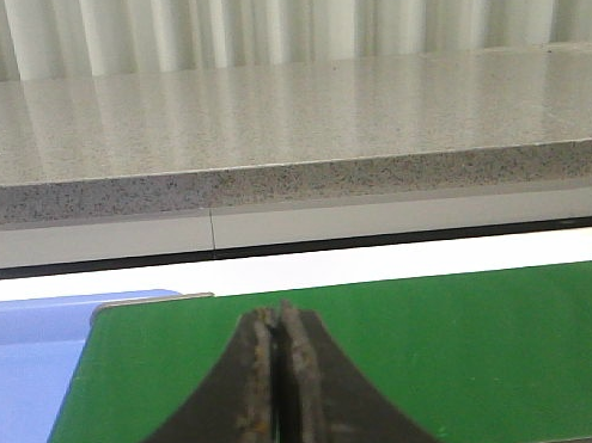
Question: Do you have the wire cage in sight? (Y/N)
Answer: N

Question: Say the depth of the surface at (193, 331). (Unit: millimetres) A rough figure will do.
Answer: 339 mm

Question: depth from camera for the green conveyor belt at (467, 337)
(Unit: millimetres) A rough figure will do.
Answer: 325 mm

